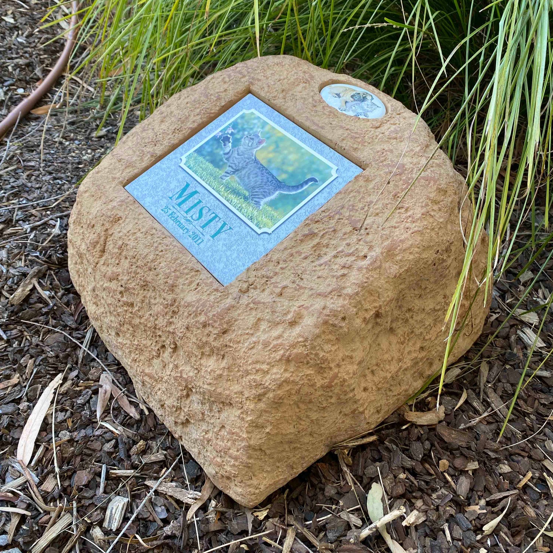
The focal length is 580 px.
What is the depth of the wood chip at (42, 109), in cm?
86.9
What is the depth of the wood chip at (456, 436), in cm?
51.9
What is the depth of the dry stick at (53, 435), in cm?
53.1
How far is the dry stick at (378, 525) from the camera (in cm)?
46.3
